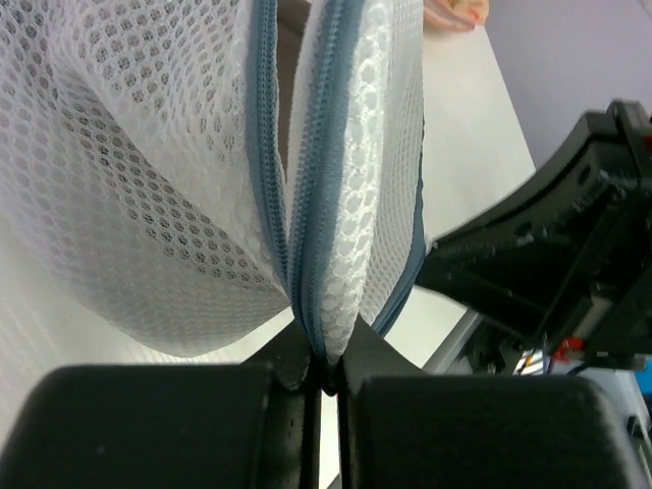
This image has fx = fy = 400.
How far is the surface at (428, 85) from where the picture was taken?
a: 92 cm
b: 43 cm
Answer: b: 43 cm
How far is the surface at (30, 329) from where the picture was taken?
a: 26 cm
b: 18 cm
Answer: b: 18 cm
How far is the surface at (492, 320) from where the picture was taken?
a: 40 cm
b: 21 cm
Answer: b: 21 cm
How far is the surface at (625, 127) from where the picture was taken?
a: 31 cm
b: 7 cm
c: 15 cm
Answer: c: 15 cm
